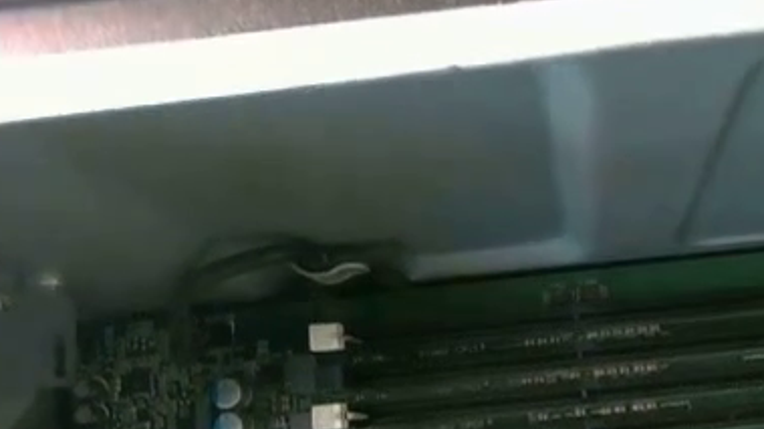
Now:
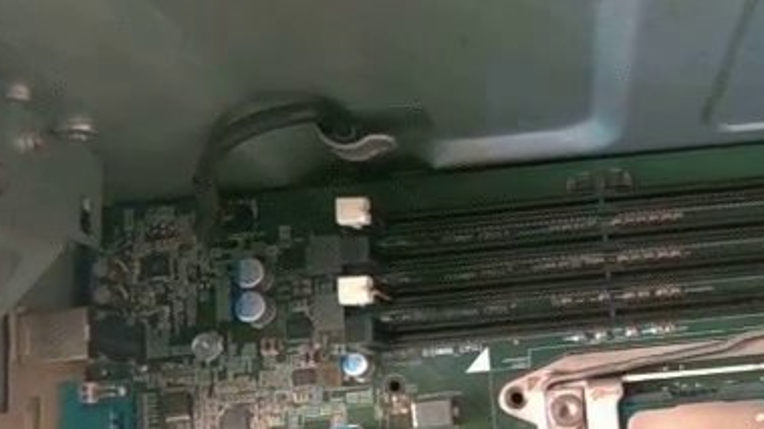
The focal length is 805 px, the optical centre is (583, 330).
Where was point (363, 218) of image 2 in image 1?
[337, 344]
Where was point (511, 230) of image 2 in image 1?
[486, 346]
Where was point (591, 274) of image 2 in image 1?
[567, 392]
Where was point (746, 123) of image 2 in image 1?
[722, 238]
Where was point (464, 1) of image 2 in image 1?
[420, 173]
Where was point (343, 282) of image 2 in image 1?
[317, 410]
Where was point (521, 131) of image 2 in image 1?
[494, 250]
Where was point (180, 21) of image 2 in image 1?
[137, 201]
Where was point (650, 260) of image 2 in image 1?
[625, 375]
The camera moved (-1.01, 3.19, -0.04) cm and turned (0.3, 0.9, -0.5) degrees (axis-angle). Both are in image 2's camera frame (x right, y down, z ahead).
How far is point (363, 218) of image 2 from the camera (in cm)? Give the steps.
Same point in image 1: (337, 344)
Lens distortion: small
Without the rotation = (337, 344) rotated by (-0.3, -0.9, 0.5) degrees = (323, 346)
Shift in y = 346 - 218 = 128 px
Pixels from centre = 346 - 330 = 16 px
Depth = (focal length · move down - pixels from centre · move ahead) / shift = (805 · 3.19 - 16 · (-0.04)) / 128 = (2567.95 - (-0.64)) / 128 = 2568.59 / 128 = 20.1 cm
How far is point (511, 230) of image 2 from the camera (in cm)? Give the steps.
Same point in image 1: (486, 346)
Lens distortion: small
Without the rotation = (486, 346) rotated by (-0.3, -0.9, 0.5) degrees = (473, 349)
Shift in y = 349 - 230 = 119 px
Pixels from centre = 349 - 330 = 19 px
Depth = (focal length · move down - pixels from centre · move ahead) / shift = (805 · 3.19 - 19 · (-0.04)) / 119 = (2567.95 - (-0.76)) / 119 = 2568.71 / 119 = 21.6 cm
